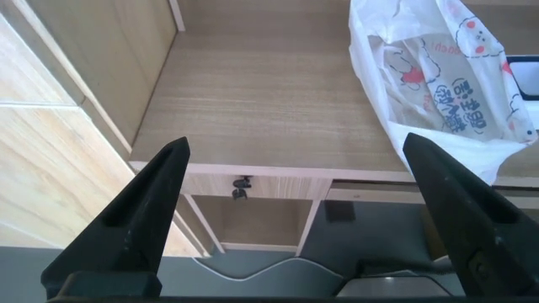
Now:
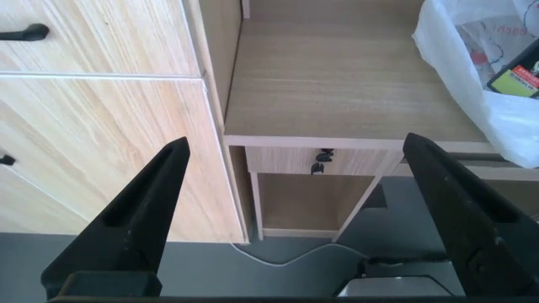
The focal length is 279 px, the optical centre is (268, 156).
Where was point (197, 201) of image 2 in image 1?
hidden
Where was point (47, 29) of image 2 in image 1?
out of view
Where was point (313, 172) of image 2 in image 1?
[236, 197]
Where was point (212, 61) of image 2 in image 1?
[94, 87]
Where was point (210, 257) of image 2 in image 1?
[168, 271]
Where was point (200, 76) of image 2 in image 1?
[75, 104]
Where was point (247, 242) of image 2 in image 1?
[206, 256]
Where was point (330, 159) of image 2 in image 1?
[249, 185]
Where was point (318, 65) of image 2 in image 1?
[246, 83]
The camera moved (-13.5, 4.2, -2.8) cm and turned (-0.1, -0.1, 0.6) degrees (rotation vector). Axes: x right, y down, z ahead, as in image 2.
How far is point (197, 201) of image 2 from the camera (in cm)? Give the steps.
Match in image 1: hidden, so can't triangulate
Depth: about 66.4 cm
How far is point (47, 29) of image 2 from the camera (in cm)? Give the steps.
Match in image 1: out of view, so can't triangulate
Depth: about 29.3 cm
